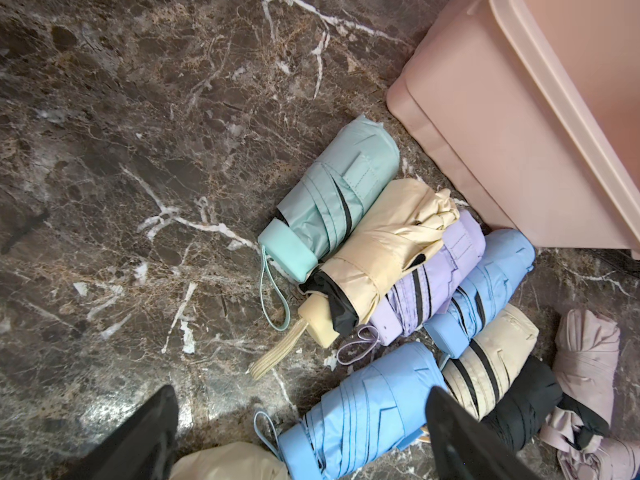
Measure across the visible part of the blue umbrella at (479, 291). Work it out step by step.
Real size: about 16.4 cm
Opposite edges: (439, 348), (522, 234)
Size in pixels = sqrt((522 - 439)^2 + (348 - 234)^2) = 141 px
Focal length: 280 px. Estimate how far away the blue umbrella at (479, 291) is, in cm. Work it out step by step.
Depth = focal length * real size / size in pixels = 280 * 16.4 / 141 = 32.6 cm
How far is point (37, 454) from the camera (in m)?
0.187
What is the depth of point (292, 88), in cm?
27.2
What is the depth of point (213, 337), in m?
0.232
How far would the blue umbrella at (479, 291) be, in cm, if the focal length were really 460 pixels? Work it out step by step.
Depth = focal length * real size / size in pixels = 460 * 16.4 / 141 = 53.5 cm
